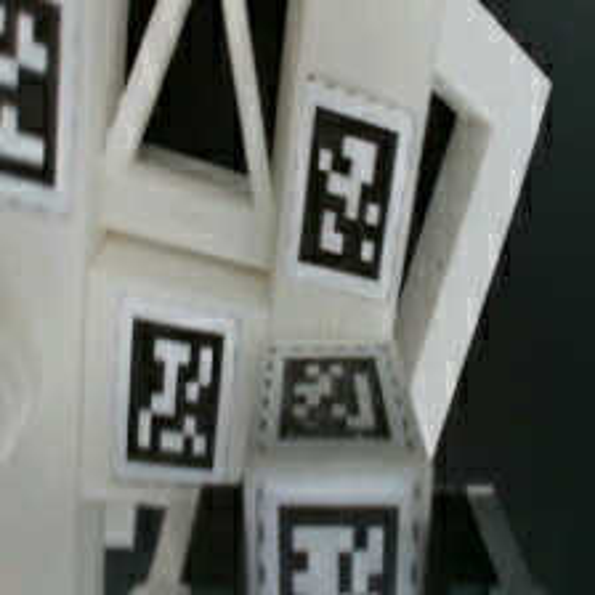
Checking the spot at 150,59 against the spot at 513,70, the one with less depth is the spot at 150,59.
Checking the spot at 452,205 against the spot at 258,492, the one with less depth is the spot at 258,492.
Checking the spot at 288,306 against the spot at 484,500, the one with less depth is the spot at 484,500.
